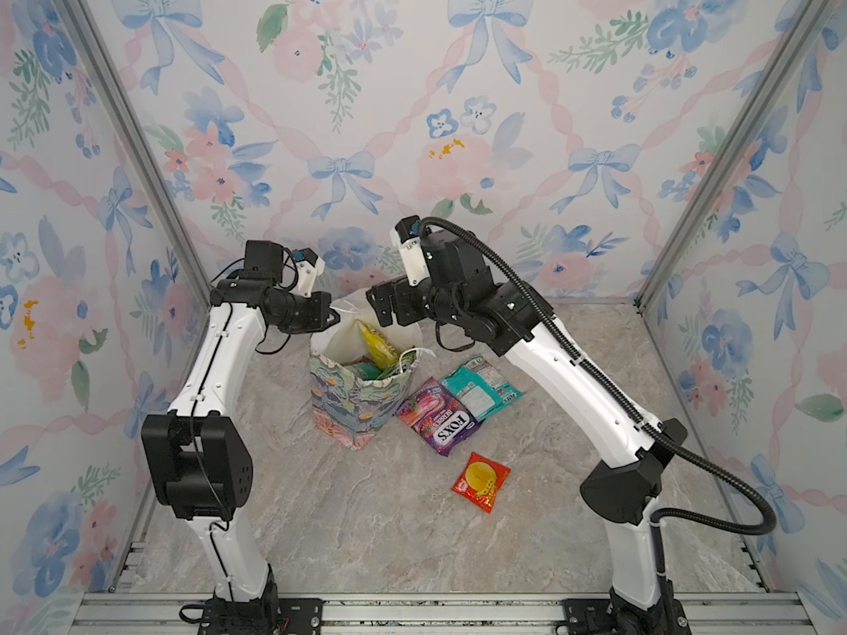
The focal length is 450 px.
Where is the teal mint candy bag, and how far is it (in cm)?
(482, 395), 101.1 cm
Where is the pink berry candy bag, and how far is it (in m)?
(433, 412), 0.983 m
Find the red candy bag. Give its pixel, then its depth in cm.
(481, 480), 90.0 cm
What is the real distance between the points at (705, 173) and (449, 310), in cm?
79.0
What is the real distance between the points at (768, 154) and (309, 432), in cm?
105.6
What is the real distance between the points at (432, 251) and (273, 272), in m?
0.287
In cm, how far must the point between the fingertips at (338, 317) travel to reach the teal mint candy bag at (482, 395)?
36.9
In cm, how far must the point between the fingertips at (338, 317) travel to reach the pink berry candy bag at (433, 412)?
29.6
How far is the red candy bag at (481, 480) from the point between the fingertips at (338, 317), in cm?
42.8
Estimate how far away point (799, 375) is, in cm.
77.8
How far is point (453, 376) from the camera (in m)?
1.057
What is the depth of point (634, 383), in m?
1.069
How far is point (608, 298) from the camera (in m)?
1.274
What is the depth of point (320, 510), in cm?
88.2
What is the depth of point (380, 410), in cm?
84.7
